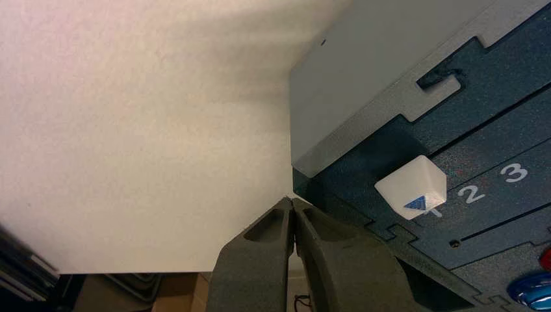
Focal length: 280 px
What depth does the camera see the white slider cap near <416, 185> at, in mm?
That's 90 millimeters.
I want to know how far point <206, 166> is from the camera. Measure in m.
Close to 0.223 meters.
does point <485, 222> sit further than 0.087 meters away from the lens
yes
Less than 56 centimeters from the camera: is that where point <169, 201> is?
yes
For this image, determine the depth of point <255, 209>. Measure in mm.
Maybe 259 millimeters.
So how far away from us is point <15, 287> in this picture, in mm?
Close to 339 millimeters.
